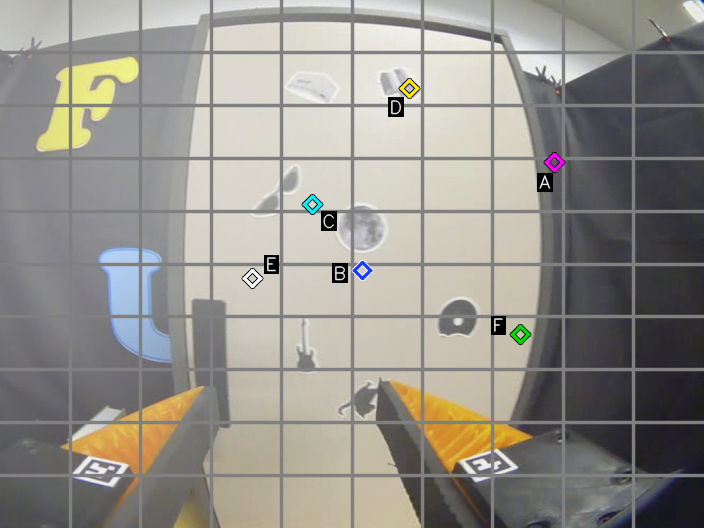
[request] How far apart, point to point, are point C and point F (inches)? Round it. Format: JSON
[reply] {"estimate_in": 11}
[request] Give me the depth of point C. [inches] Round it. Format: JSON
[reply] {"estimate_in": 12}
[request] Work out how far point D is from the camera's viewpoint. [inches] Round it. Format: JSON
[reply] {"estimate_in": 12}
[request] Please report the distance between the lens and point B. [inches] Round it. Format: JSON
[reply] {"estimate_in": 12}
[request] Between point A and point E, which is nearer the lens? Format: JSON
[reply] {"estimate": "point E"}
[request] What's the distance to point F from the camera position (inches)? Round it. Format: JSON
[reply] {"estimate_in": 13}
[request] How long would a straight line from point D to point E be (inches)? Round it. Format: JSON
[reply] {"estimate_in": 11}
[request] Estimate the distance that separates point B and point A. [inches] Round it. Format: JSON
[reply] {"estimate_in": 36}
